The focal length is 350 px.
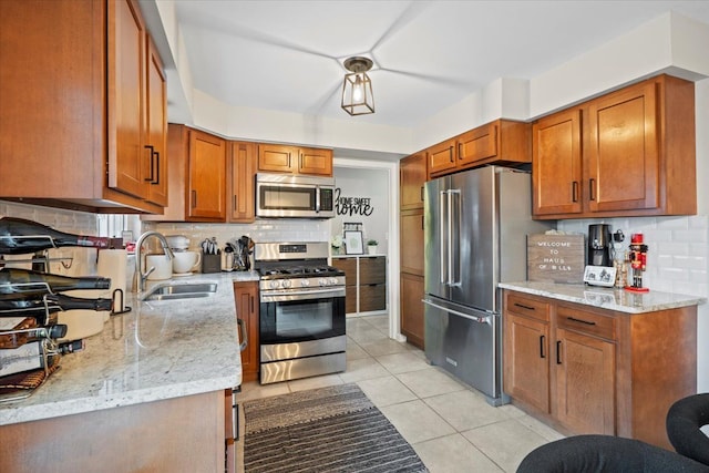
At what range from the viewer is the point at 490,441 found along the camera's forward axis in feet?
7.20

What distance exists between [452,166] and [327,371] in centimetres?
219

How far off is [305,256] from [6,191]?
2928 mm

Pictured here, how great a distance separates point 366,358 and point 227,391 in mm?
2629

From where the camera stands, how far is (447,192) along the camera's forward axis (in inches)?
121

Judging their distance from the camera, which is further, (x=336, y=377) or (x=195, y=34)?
(x=336, y=377)

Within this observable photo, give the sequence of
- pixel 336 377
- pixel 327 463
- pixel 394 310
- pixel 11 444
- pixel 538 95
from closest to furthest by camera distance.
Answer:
pixel 11 444, pixel 327 463, pixel 538 95, pixel 336 377, pixel 394 310

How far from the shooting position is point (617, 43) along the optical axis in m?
2.13

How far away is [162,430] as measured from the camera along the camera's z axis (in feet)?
3.01

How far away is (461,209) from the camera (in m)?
2.94

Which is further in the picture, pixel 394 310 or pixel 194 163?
pixel 394 310

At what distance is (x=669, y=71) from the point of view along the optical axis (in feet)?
6.44

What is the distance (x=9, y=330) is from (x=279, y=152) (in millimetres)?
2810

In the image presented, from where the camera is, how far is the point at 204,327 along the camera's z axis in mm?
1429

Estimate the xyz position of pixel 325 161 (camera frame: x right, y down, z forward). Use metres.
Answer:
(-0.30, -0.77, 3.62)

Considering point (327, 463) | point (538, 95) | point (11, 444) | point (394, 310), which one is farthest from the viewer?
point (394, 310)

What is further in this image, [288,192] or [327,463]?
[288,192]

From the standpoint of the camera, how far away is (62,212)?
151 centimetres

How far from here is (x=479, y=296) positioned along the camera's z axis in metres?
2.77

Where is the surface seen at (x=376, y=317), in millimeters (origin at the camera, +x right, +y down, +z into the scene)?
(330, 1235, 5387)

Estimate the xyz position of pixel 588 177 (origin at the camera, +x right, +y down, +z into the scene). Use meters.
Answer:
(1.58, -0.40, 2.38)

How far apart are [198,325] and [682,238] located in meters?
2.71

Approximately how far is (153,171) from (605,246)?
274cm
